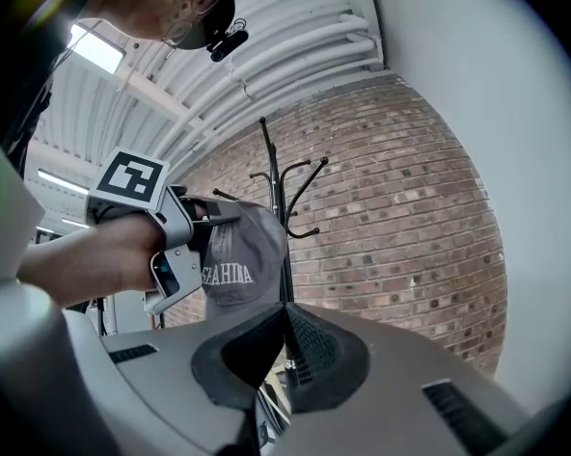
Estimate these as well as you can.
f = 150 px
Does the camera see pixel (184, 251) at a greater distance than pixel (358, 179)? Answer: No.
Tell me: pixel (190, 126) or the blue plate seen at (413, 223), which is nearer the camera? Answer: No blue plate visible.
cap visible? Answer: Yes.
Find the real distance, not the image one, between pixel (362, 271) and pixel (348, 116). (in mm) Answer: 929 mm.
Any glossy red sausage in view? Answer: No.
